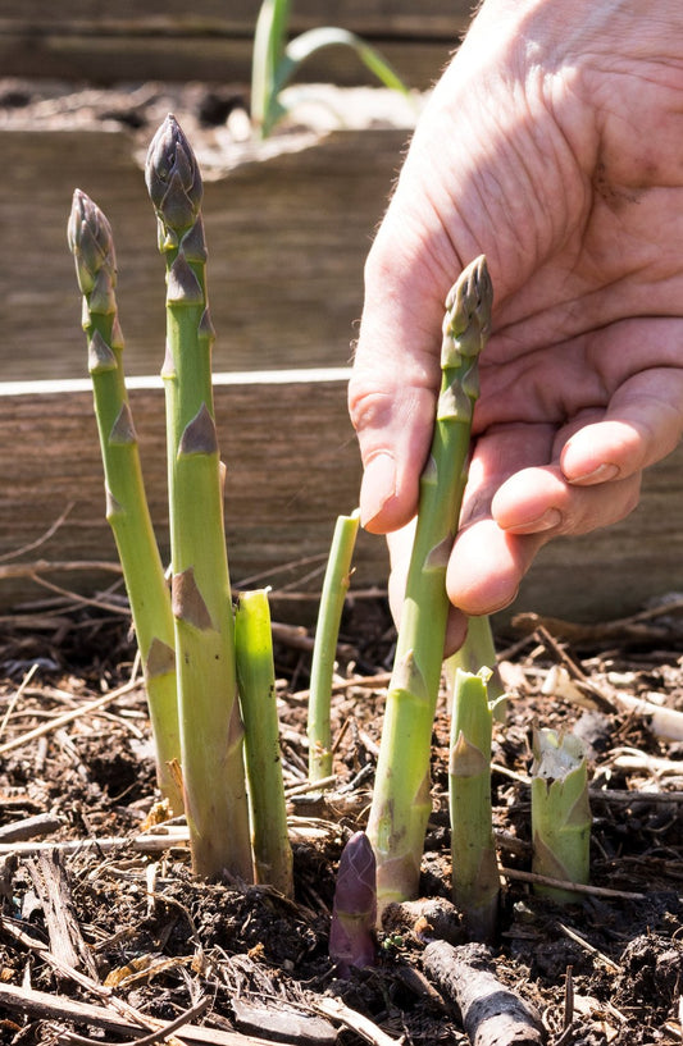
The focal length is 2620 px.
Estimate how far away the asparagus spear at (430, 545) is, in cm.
68.0
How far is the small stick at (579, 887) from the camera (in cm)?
68.9
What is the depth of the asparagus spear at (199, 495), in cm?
66.0
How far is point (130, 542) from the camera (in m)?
0.706
